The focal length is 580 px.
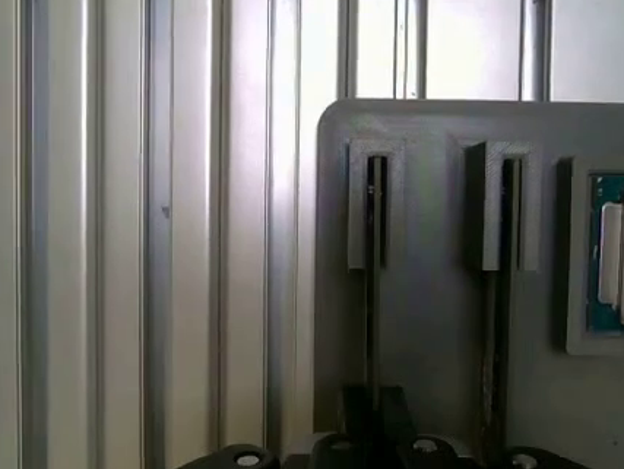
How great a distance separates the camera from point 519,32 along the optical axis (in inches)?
7.05

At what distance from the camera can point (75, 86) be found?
0.602 feet

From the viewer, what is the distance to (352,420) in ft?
0.419

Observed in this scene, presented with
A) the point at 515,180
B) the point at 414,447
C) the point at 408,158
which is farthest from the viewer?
the point at 408,158

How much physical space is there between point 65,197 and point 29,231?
1.7cm

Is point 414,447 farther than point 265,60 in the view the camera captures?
No

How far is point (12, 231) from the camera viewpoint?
0.187m

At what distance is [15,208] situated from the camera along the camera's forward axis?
18.6 centimetres

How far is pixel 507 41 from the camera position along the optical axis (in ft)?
0.587

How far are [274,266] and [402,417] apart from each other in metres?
0.072

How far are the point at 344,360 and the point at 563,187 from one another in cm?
8.4

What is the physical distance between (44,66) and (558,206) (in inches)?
6.61

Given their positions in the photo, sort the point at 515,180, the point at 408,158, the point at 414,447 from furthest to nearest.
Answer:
the point at 408,158
the point at 515,180
the point at 414,447

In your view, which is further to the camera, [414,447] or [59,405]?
[59,405]

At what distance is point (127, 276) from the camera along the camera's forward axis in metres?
0.187

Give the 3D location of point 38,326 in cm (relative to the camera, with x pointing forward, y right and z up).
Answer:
(18.9, -8.9, -3.0)

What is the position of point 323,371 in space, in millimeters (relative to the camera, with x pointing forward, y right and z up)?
(180, 4, -43)

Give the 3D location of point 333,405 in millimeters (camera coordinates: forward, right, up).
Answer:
(180, 7, -53)

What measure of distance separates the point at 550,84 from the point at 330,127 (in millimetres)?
71

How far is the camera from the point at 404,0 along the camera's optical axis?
0.596 feet

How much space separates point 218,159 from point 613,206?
0.119 metres

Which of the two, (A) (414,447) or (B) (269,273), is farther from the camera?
(B) (269,273)

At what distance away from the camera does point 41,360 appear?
0.189 metres
